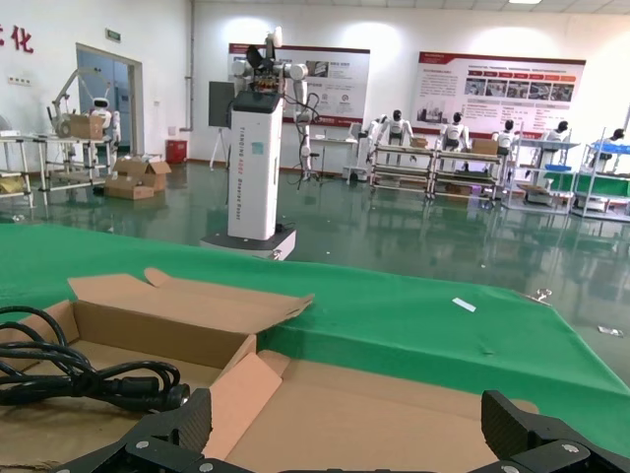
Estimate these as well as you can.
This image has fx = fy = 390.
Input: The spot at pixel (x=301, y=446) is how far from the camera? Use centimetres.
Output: 33 centimetres, roughly.
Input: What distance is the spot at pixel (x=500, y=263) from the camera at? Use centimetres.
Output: It's 346 centimetres away.
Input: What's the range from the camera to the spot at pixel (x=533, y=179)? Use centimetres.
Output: That's 582 centimetres.
